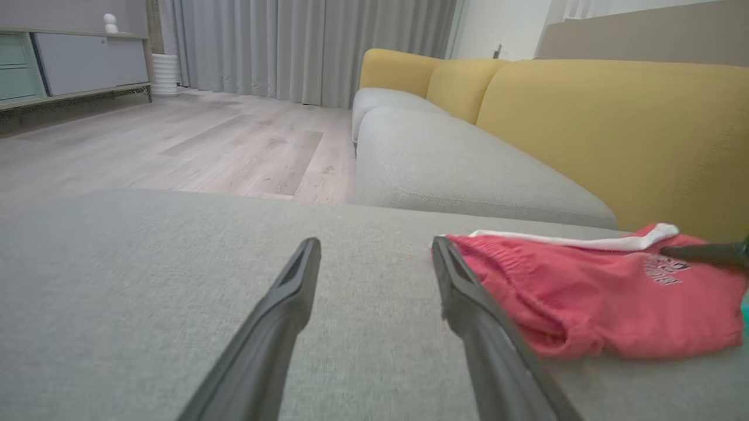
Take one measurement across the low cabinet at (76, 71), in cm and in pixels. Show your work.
Real size ≈ 37.3 cm
Edge pixels: (76, 31), (76, 96)
Apparent size = 96 - 31 = 65 px
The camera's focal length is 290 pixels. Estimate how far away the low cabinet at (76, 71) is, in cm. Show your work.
Distance = focal length × real size / apparent size = 290 × 37.3 / 65 = 166.4 cm
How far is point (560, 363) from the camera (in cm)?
18.6
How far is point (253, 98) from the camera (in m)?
3.17
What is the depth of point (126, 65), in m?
2.02
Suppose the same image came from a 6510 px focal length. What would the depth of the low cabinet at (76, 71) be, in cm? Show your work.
Distance = focal length × real size / apparent size = 6510 × 37.3 / 65 = 3735.7 cm
